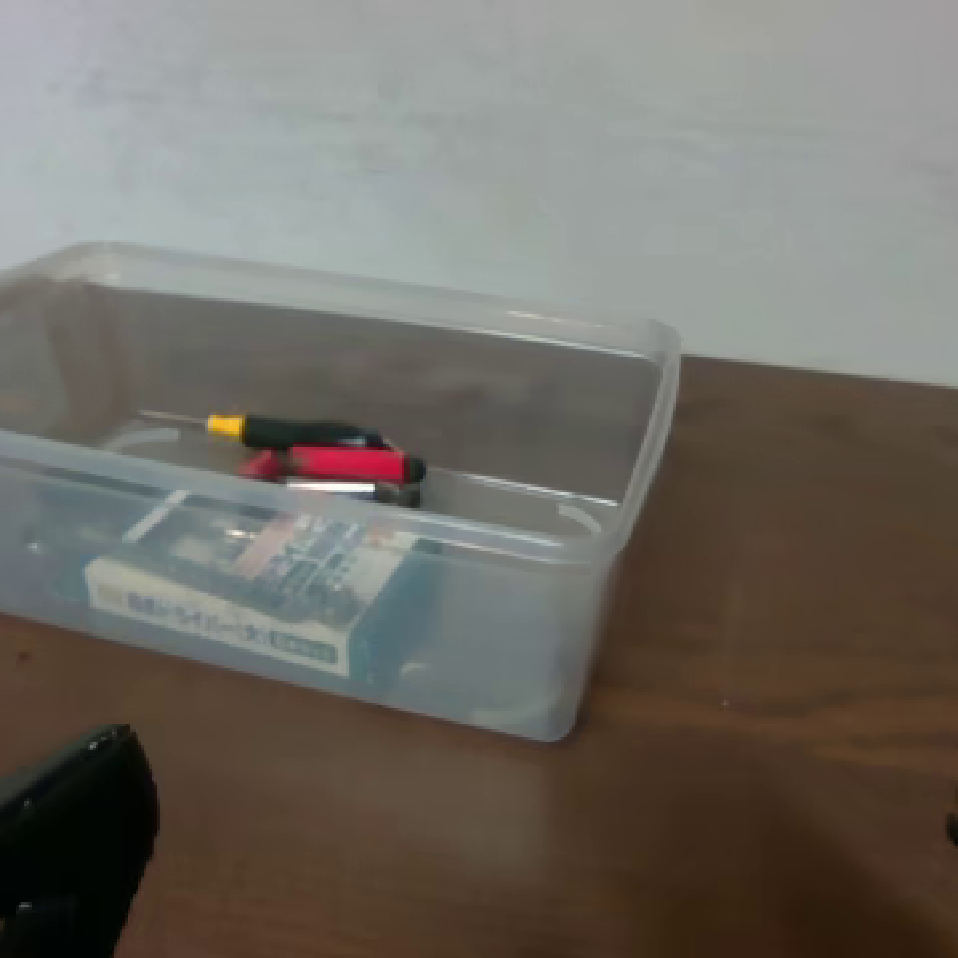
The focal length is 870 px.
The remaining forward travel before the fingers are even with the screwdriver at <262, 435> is 344 mm.
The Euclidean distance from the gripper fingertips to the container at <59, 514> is 265 mm.
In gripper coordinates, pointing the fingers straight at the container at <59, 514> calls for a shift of 169 mm left and 66 mm down.
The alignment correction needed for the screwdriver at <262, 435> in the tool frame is 147 mm left and 96 mm down.
